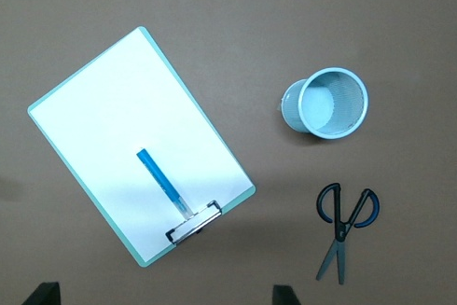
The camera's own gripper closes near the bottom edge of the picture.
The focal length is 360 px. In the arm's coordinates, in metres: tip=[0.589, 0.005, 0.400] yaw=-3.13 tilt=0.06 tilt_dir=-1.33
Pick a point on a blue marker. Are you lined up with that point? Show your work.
Blue marker: pixel (167, 187)
Where the gripper would land: (187, 185)
Gap right in the image ≈ -0.030 m
Gap up in the image ≈ 0.000 m
Image right, in the arm's axes = (cos(yaw), sin(yaw)) = (cos(-3.13), sin(-3.13)) = (-1.000, -0.012)
Image up, in the arm's axes = (-sin(yaw), cos(yaw)) = (0.012, -1.000)
Move = gap right × image right + gap up × image up = -0.030 × (-1.000, -0.012) + 0.000 × (0.012, -1.000) = (0.030, 0.000) m
New position = tip + move = (0.589, 0.005) + (0.030, 0.000) = (0.619, 0.005) m
Distance to move = √(0.030² + 0.000²) = 0.030 m
Lined up (within 0.02 m)? 0.030 ≥ 0.02, so no
